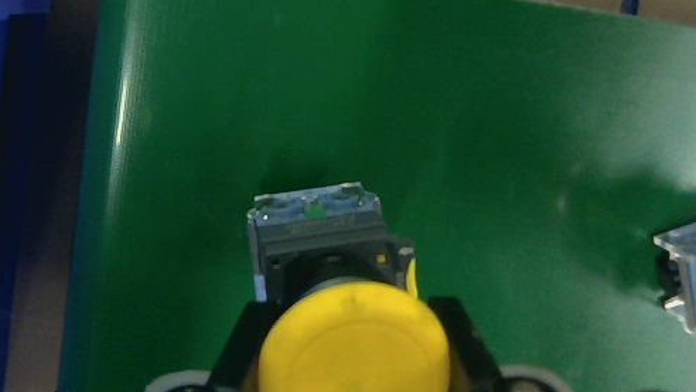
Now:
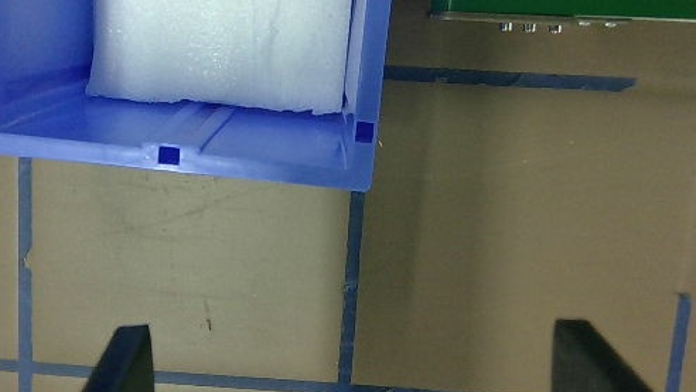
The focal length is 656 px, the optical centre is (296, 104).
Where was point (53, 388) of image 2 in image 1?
out of view
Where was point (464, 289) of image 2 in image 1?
out of view
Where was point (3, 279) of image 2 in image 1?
out of view
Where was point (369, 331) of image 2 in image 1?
out of view
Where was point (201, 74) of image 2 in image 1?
out of view
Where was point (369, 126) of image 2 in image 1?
out of view
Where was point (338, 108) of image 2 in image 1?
out of view
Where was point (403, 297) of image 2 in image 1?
out of view
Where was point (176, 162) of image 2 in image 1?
out of view
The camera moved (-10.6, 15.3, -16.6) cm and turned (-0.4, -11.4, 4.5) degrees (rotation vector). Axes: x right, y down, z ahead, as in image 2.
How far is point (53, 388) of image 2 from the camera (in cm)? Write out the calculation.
Match in image 1: out of view, so can't triangulate
Depth ~ 49.5 cm
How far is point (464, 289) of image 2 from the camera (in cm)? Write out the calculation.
Match in image 1: out of view, so can't triangulate
Depth ~ 47.3 cm
